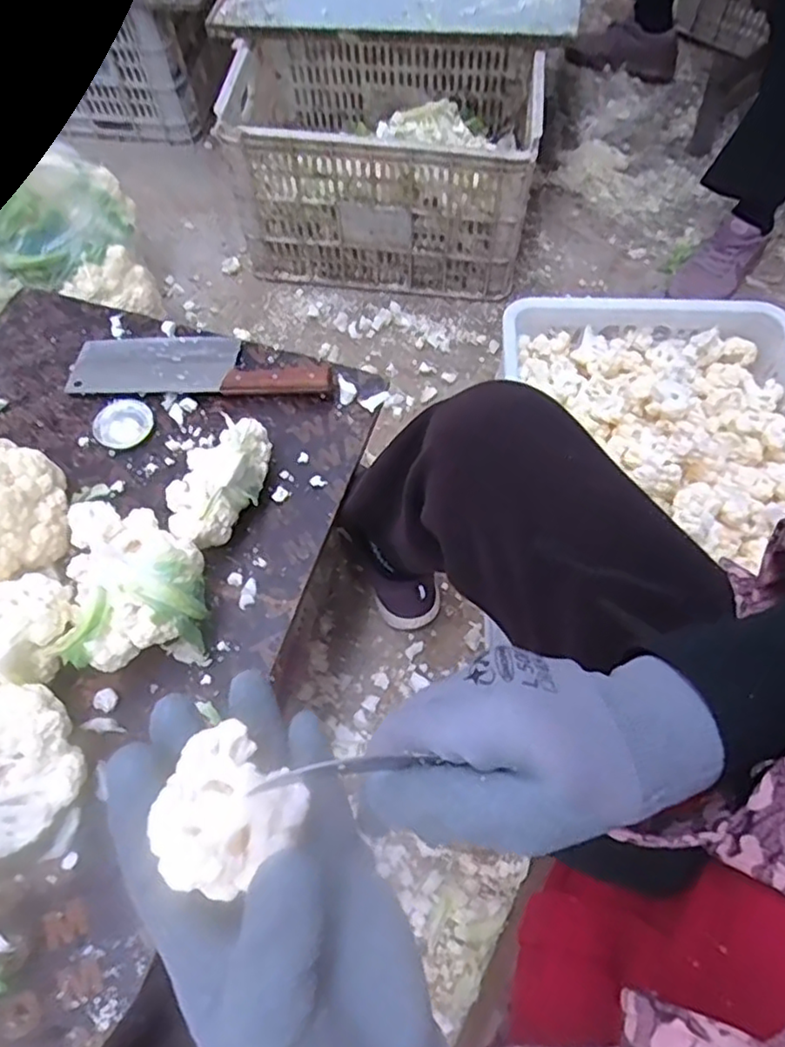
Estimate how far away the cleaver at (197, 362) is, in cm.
79.5
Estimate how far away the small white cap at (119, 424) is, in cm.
76.7
